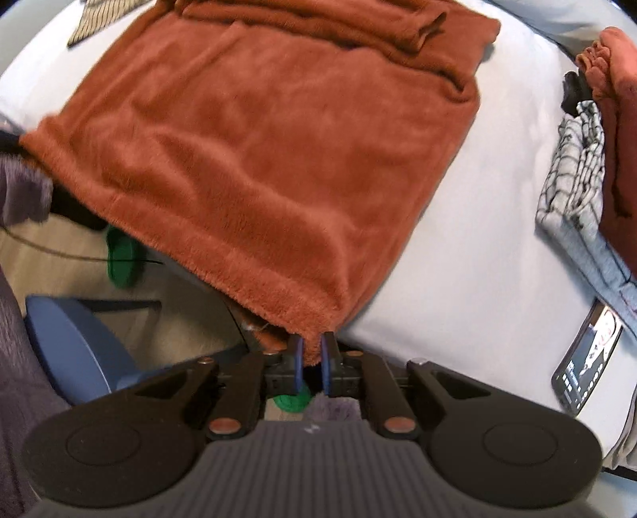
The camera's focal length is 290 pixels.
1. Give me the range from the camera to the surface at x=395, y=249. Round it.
The distance between the lens and the surface at x=395, y=249 is 0.22 metres.
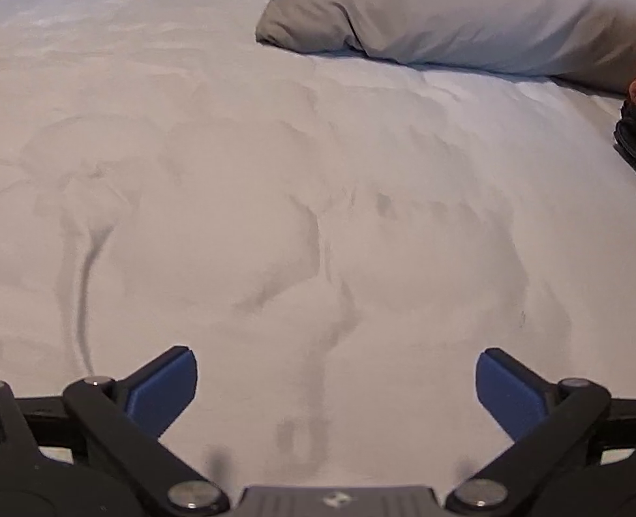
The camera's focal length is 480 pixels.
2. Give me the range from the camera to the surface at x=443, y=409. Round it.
The distance between the lens and the surface at x=443, y=409 is 0.20 metres.
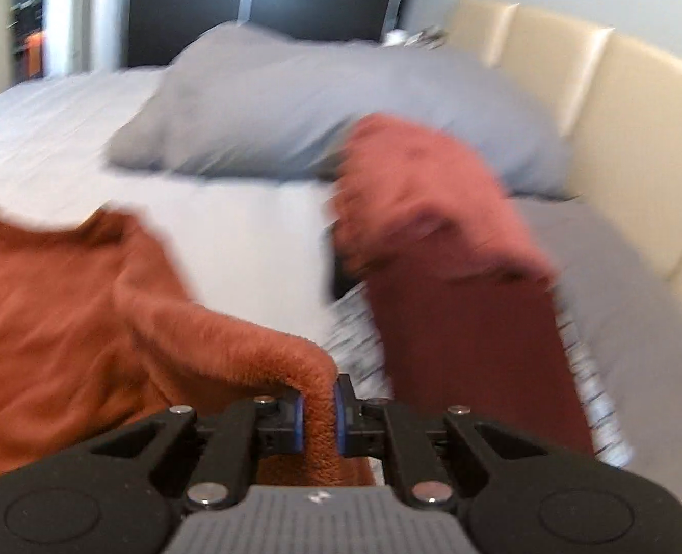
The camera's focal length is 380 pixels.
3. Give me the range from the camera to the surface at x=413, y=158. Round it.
The distance between the lens and the surface at x=413, y=158 is 0.39 metres.
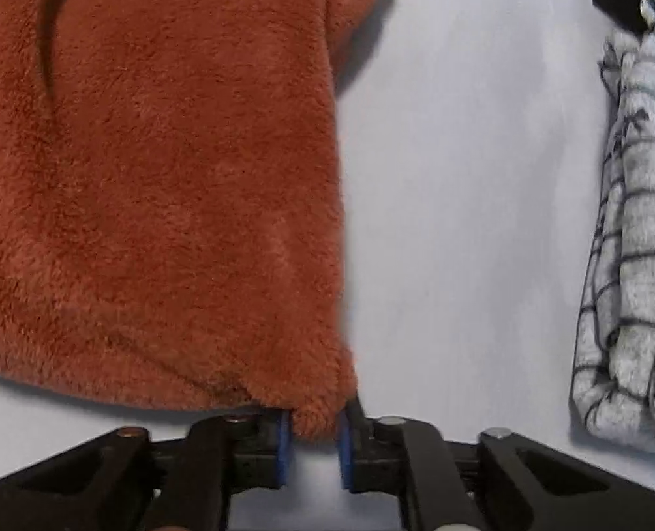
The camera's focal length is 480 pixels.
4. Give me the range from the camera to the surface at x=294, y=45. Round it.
The distance between the lens and the surface at x=294, y=45 is 0.14 metres.
